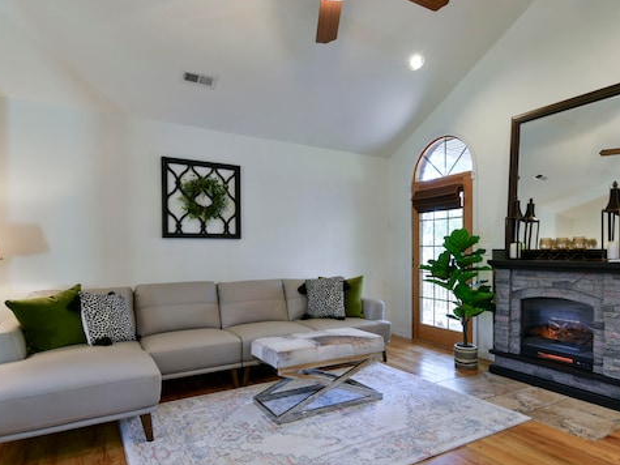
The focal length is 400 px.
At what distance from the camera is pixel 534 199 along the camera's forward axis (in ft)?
12.4

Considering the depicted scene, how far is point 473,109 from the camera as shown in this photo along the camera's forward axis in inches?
176

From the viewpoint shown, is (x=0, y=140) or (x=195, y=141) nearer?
(x=0, y=140)

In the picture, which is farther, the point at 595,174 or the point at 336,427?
the point at 595,174

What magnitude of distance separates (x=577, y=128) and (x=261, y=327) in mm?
3384

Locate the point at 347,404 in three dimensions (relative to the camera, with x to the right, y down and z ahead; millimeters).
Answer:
(289, 1304, 2989)

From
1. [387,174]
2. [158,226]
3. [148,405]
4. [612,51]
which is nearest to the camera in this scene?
[148,405]

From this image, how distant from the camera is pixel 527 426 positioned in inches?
104

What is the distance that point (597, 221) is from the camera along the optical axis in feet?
10.9

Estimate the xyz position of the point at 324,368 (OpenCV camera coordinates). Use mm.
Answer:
(115, 1076, 3114)

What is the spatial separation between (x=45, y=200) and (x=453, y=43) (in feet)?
13.8

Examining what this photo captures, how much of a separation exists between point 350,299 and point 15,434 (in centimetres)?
304

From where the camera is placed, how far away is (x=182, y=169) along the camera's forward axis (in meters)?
4.30

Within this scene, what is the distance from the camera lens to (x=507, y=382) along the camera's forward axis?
11.7 ft

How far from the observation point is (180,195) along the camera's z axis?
4276 millimetres

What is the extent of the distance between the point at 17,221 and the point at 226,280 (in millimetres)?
1983

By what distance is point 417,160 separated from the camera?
5.24 m

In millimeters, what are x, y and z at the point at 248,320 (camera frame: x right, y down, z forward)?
(-622, 901, 4062)

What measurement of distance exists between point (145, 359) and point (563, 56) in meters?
4.33

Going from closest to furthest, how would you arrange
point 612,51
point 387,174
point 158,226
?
point 612,51
point 158,226
point 387,174

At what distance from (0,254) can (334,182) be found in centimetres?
360

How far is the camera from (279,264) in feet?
16.0

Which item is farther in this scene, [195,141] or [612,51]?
[195,141]
